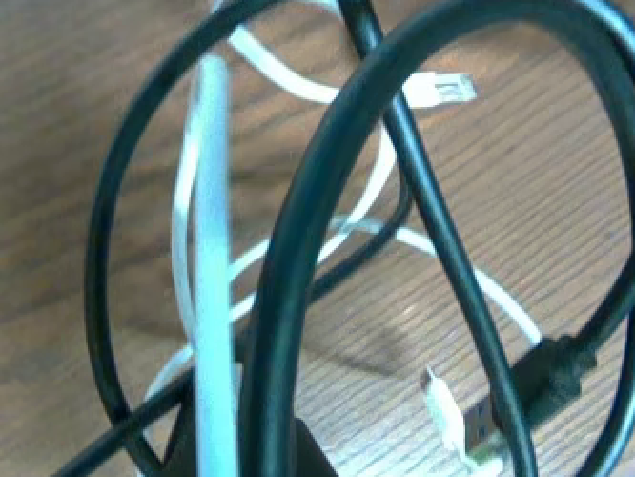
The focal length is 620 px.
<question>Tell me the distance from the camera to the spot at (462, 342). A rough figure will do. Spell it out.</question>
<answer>nine inches</answer>
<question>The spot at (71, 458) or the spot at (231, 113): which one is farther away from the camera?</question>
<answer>the spot at (231, 113)</answer>
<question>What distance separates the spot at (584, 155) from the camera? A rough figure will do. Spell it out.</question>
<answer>ten inches</answer>
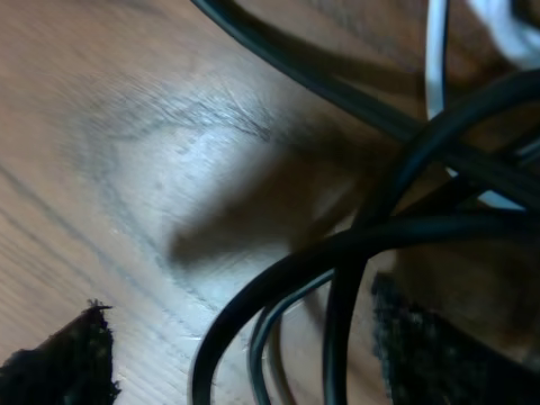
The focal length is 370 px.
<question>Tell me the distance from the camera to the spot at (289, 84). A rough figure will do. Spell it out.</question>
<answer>three inches</answer>
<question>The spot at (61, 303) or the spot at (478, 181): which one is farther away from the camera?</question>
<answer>the spot at (61, 303)</answer>
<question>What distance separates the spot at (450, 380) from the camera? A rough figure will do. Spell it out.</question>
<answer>three inches</answer>
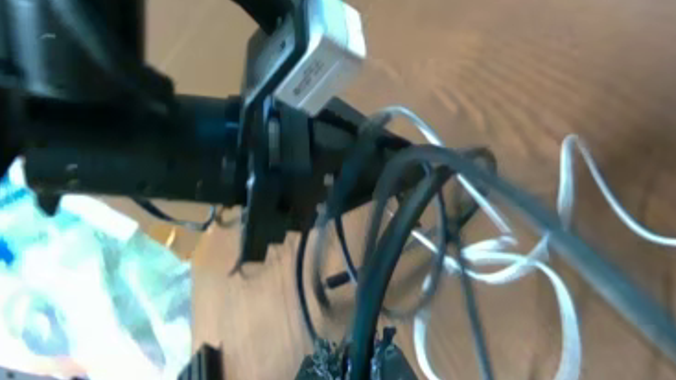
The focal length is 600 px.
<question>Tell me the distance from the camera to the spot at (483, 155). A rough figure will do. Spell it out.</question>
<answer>twenty inches</answer>
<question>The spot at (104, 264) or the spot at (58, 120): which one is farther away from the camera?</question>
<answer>the spot at (104, 264)</answer>
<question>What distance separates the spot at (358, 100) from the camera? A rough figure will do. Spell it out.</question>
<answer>thirty-two inches</answer>
